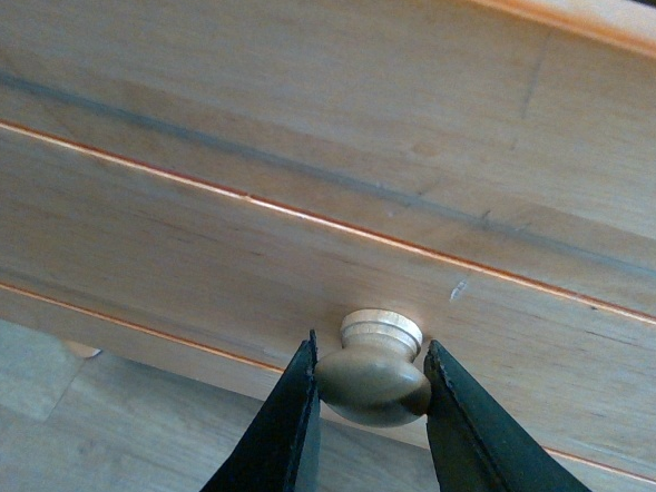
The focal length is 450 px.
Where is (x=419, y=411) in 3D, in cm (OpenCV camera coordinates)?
(1.8, 3.2, 8.6)

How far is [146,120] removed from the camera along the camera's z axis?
0.07 m

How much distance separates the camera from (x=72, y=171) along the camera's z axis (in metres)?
0.08

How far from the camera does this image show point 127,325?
0.14 m

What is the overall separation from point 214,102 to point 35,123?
3.4 cm

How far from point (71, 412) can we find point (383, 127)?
42.2 cm

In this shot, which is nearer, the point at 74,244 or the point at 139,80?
the point at 139,80

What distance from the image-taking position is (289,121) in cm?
6.3

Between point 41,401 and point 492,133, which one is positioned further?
point 41,401

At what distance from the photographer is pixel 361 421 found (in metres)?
0.09

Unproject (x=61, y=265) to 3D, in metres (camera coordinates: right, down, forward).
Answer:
(-0.069, 0.005, 0.113)

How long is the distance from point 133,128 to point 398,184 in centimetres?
4.2

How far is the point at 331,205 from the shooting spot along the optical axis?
0.07 metres

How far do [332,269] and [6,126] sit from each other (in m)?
0.06

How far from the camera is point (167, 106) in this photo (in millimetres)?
65

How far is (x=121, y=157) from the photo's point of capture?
0.07 meters

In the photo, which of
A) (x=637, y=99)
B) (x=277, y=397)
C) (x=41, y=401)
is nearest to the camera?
(x=637, y=99)

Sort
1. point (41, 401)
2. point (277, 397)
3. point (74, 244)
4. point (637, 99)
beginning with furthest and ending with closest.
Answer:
point (41, 401)
point (74, 244)
point (277, 397)
point (637, 99)

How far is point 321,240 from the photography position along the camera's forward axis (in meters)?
0.08

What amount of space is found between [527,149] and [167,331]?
0.370 ft

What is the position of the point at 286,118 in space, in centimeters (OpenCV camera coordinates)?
(-0.6, -1.8, 6.3)
